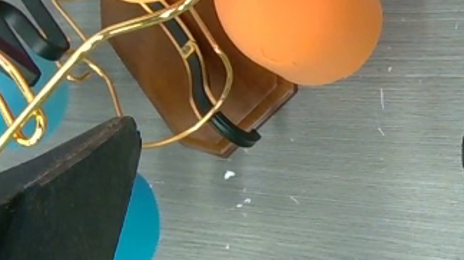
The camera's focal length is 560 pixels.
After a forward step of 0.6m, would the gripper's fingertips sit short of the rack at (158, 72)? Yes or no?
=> no
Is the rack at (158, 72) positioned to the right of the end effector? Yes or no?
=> no
